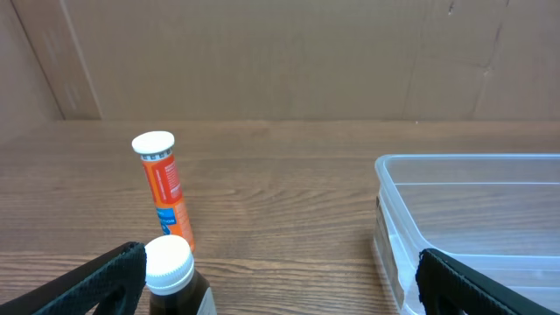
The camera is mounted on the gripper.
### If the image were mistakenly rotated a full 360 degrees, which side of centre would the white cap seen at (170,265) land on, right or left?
Left.

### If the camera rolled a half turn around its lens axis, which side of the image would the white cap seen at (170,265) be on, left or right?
Right.

